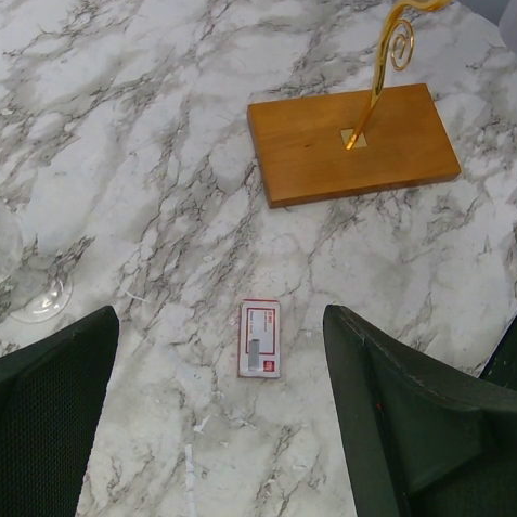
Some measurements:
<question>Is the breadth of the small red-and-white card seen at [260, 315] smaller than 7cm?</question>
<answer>Yep</answer>
